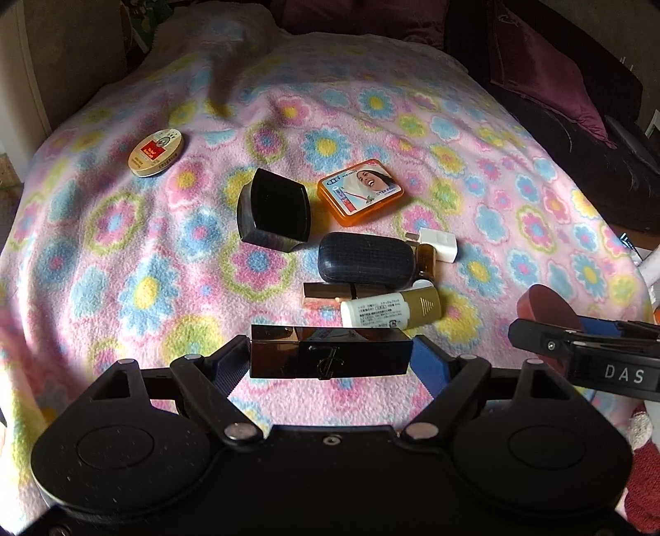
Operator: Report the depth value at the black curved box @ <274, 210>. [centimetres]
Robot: 25.5 cm
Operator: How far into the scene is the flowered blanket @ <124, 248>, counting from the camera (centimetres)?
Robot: 24.4 cm
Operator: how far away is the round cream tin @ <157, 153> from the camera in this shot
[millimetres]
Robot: 292 mm
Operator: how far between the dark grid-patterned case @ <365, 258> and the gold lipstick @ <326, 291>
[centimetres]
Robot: 4.4 cm
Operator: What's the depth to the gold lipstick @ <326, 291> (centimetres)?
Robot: 24.1 cm
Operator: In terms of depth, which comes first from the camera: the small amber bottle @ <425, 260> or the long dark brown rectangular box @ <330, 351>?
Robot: the long dark brown rectangular box
